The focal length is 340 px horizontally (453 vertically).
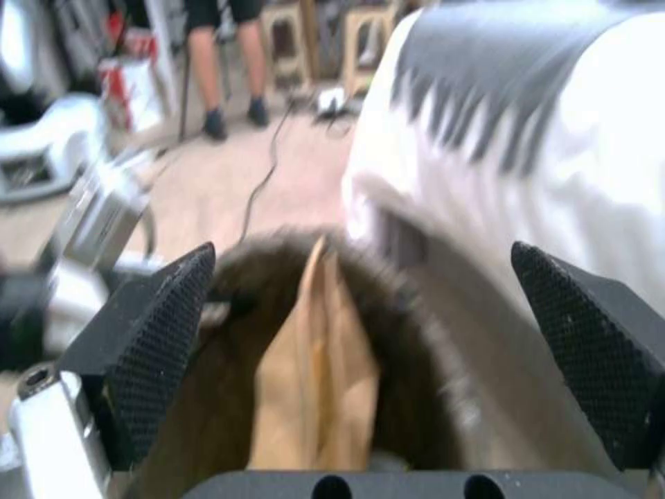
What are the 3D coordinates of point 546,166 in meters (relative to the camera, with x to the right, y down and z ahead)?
(0.280, -0.083, 0.445)

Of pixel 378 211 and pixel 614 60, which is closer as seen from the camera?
pixel 614 60

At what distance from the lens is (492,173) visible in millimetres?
522

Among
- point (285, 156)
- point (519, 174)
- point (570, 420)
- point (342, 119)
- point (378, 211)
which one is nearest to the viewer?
point (519, 174)

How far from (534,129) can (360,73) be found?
1.782 metres

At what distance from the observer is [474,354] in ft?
2.582

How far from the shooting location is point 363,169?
34.95 inches

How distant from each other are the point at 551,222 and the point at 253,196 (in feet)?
3.753

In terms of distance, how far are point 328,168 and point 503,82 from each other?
43.13 inches

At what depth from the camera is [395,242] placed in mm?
974

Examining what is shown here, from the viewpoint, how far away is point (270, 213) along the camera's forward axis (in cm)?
130.5

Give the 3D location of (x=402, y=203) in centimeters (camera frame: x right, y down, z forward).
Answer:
(15.7, -8.1, 77.5)

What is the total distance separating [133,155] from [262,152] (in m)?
0.626

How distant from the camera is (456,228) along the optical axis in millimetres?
627

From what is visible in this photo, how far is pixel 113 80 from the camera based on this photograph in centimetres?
177.8

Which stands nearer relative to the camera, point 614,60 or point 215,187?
point 614,60

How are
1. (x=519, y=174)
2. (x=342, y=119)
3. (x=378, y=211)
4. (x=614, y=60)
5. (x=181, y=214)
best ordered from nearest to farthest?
(x=614, y=60), (x=519, y=174), (x=378, y=211), (x=181, y=214), (x=342, y=119)

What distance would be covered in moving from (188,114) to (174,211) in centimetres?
104.4

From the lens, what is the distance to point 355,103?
6.760 ft

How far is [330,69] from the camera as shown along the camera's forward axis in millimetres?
2582

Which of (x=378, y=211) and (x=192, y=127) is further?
(x=192, y=127)

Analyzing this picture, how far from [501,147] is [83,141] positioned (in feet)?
5.430

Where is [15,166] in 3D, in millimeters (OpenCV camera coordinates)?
(-1298, -258, 1373)
